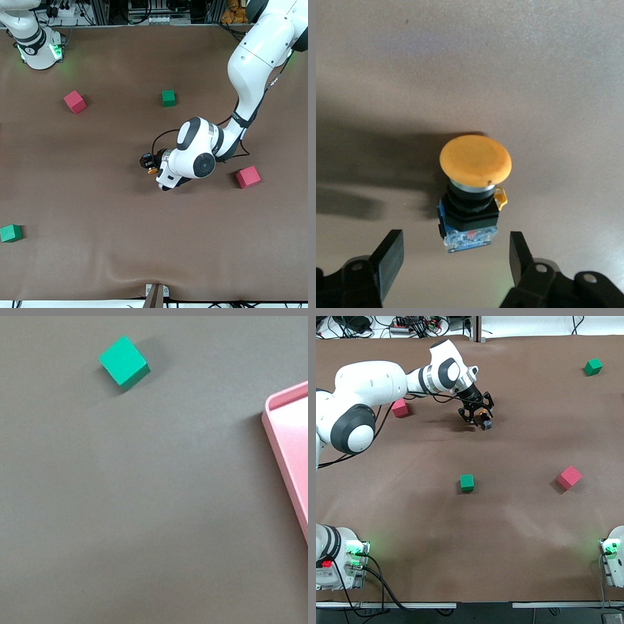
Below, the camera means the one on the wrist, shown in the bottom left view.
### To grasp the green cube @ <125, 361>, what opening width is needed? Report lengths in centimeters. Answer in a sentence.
It measures about 4.9 cm.

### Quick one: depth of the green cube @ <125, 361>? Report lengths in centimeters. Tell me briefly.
Estimated at 56.4 cm.

